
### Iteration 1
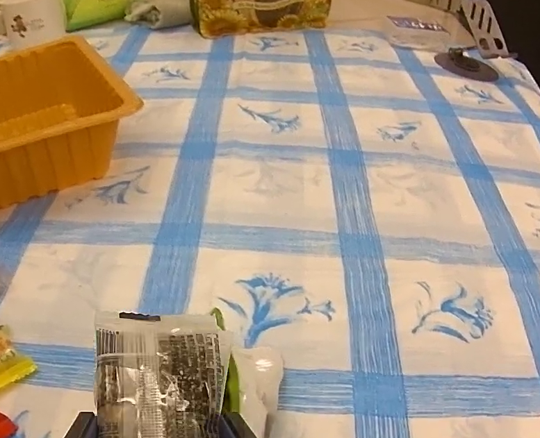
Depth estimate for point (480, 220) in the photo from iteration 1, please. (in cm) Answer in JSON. {"estimate_cm": 37.6}

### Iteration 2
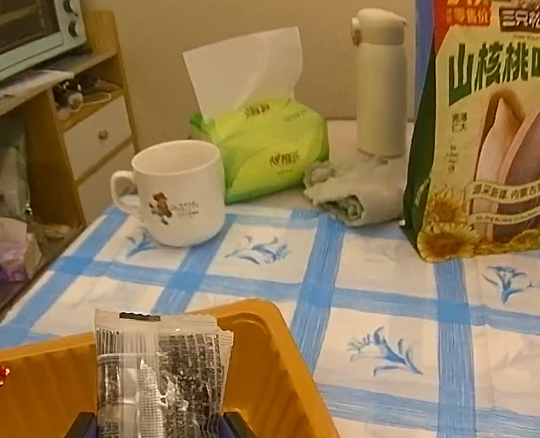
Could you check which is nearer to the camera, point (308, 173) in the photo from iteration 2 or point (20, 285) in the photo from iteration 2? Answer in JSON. {"estimate": "point (308, 173) in the photo from iteration 2"}
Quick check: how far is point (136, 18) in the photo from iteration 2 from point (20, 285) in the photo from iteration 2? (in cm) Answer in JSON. {"estimate_cm": 71.1}
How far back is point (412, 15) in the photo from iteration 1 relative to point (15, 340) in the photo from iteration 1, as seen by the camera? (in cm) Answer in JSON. {"estimate_cm": 55.0}
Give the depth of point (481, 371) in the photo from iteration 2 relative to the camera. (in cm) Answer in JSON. {"estimate_cm": 35.1}
